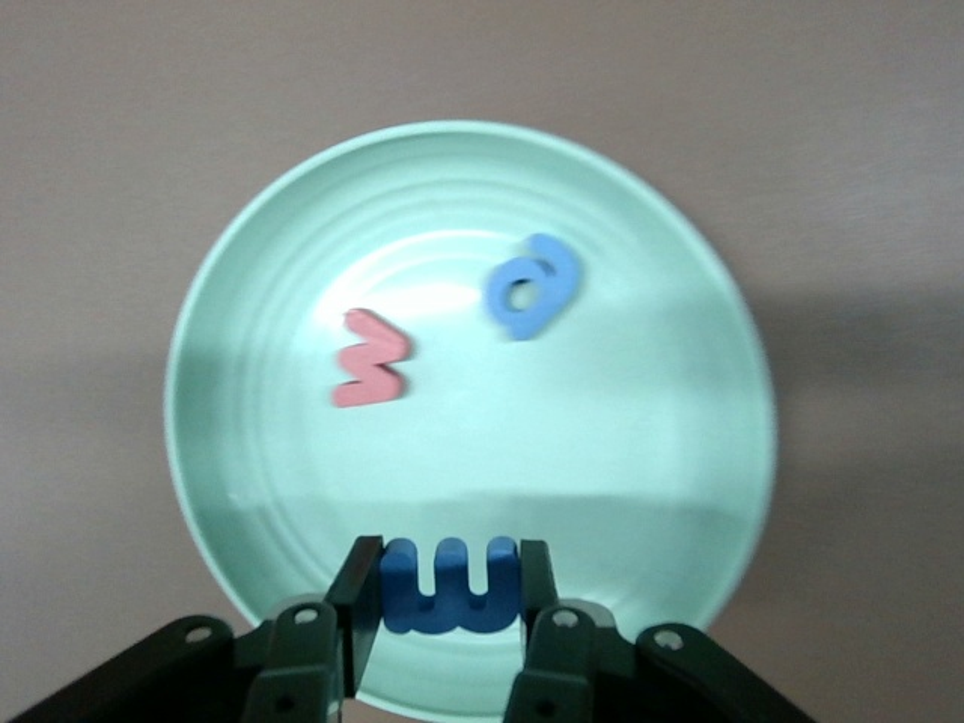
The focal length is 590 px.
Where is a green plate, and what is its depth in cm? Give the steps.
Position in the image: (195, 377)
Endpoints: (169, 361), (770, 390)
Span in the image = √((770 - 169)² + (390 - 361)²) = 602 px
Physical span ≈ 19.4 cm
Distance from the camera = focal length × physical span / span in the image = 590 × 19.4 / 602 = 19.0 cm
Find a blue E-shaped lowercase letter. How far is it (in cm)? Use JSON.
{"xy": [449, 583], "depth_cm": 14.9}
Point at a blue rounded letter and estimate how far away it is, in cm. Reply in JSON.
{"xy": [533, 286], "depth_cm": 19.6}
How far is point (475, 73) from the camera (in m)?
0.198
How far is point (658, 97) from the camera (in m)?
0.190
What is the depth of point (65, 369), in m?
0.240
